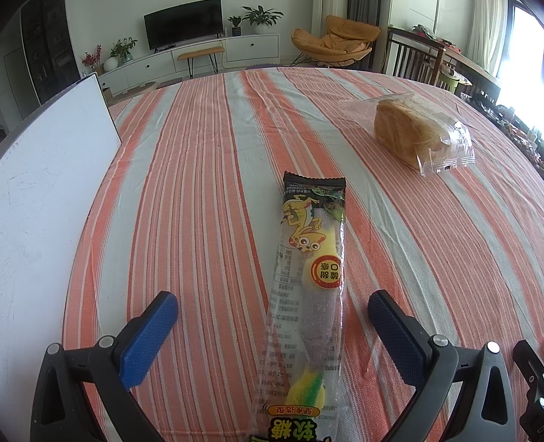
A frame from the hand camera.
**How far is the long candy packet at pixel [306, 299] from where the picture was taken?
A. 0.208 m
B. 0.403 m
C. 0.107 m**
C

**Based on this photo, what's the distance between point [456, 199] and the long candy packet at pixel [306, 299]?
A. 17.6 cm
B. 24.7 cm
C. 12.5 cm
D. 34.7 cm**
A

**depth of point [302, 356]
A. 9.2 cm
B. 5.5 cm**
A

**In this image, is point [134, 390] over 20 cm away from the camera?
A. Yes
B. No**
B

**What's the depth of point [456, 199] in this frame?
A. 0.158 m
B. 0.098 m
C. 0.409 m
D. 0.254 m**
A

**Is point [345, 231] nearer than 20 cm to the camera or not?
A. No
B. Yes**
B

